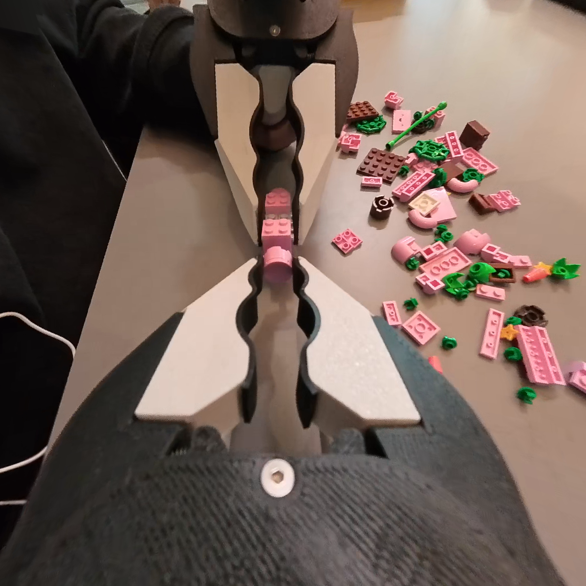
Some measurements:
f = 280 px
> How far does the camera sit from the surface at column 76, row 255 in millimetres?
211
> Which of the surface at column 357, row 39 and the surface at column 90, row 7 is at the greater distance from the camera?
surface at column 357, row 39
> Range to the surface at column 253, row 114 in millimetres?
155
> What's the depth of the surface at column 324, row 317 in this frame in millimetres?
94
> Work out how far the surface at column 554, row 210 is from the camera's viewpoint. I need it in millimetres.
220
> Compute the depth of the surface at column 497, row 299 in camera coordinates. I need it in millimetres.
188
